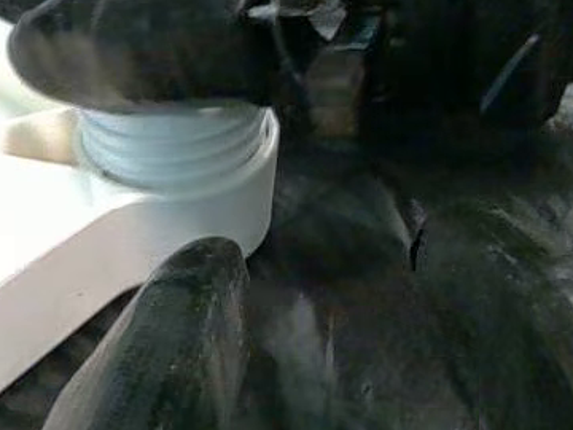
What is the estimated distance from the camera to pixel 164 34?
10.3cm

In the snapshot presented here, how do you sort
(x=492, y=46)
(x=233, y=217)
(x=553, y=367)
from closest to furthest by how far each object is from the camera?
(x=553, y=367) → (x=492, y=46) → (x=233, y=217)

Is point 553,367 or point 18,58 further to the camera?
point 18,58

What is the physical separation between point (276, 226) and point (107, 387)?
99 millimetres

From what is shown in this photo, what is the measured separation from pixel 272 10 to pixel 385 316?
0.074 metres

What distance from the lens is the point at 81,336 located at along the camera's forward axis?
0.447 ft

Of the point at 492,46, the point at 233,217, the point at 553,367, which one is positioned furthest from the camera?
the point at 233,217

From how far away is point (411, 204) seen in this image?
168 millimetres

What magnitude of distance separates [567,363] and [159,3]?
0.079 m

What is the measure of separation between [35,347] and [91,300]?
0.046 ft

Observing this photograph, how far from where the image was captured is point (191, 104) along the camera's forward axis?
0.372 feet

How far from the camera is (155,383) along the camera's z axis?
6.4 cm

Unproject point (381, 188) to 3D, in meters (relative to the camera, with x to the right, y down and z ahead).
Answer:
(0.025, -0.007, 0.172)

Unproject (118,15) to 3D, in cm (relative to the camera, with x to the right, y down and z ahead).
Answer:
(-2.8, -3.3, 10.5)

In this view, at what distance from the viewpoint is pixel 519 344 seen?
0.232 ft

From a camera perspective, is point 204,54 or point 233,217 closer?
point 204,54

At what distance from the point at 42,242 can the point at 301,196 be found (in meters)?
0.071

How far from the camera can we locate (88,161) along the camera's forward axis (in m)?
0.133

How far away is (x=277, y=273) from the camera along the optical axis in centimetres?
15.1

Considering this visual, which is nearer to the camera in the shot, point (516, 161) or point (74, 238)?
point (74, 238)

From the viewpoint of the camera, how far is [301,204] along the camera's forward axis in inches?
6.58

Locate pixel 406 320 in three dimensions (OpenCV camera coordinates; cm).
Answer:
(2.6, 2.3, 14.3)
